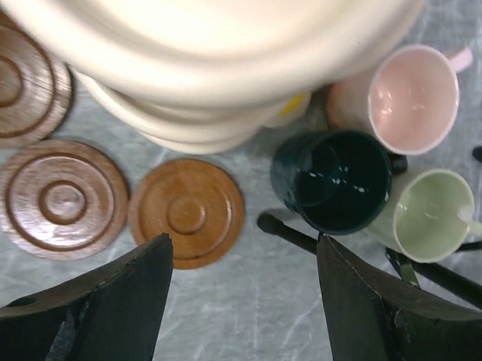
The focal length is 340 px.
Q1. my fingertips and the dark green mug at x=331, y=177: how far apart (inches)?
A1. 9.1 inches, roughly.

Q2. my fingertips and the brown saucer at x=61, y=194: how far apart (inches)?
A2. 9.1 inches, roughly.

